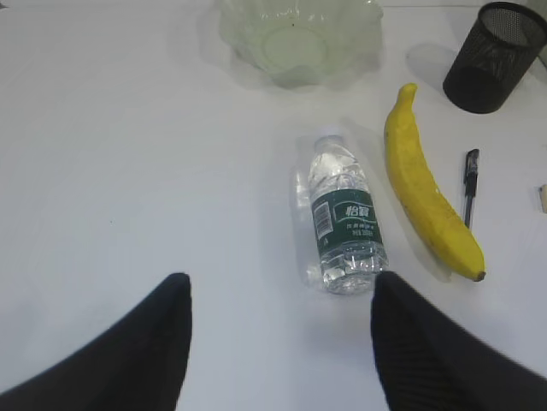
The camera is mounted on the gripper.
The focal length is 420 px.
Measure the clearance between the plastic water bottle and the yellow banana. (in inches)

1.8

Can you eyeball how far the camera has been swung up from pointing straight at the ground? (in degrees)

31

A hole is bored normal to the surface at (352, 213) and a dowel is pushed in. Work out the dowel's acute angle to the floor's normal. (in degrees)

0

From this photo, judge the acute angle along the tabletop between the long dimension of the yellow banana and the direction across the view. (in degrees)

75

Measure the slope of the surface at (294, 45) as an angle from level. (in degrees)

2

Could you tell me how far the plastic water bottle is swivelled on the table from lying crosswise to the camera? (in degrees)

84

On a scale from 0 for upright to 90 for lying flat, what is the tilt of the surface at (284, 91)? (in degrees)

90

